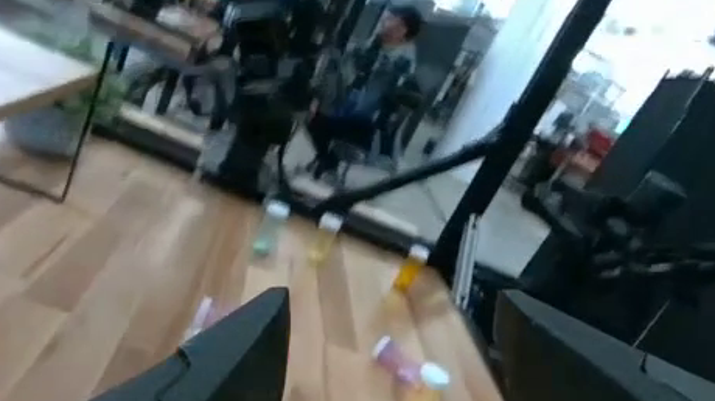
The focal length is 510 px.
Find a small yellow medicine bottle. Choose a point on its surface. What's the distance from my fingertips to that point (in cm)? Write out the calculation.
Where the fingertips would meet: at (402, 314), depth ≈ 11.0 cm
Small yellow medicine bottle: at (330, 223), depth ≈ 65.2 cm
Ahead = object depth − fingertip depth = 65.2 − 11.0 = 54.2 cm
Right of the fingertips ≈ -4.3 cm
Down from the fingertips ≈ -2.3 cm
Total distance = √(ahead² + right² + down²) = √(54.2² + (-4.3)² + (-2.3)²) = 54.4 cm
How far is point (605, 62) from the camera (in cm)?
383.2
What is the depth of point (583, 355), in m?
0.075
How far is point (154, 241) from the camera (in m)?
0.539
